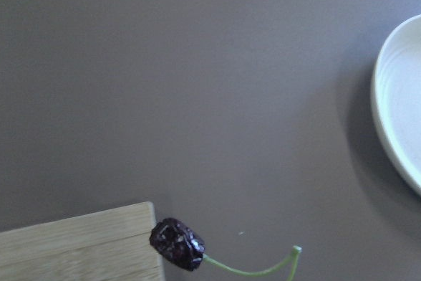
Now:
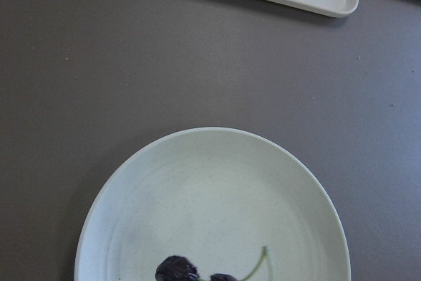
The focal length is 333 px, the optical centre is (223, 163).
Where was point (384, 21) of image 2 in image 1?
out of view
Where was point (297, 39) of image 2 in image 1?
out of view
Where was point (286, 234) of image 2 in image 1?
out of view
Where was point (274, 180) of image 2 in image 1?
out of view
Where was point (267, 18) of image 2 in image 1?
out of view
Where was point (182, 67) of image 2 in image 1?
out of view
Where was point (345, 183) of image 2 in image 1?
out of view
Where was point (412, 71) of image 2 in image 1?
out of view
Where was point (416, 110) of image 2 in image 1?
out of view
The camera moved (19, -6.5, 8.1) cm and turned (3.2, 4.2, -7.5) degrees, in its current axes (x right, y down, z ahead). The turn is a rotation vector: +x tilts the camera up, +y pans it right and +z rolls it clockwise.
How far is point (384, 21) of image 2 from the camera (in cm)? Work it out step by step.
Match in image 1: out of view, so can't triangulate
Estimated depth ≈ 40.5 cm
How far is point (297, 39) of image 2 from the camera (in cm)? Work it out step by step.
Match in image 1: out of view, so can't triangulate
Estimated depth ≈ 34.9 cm
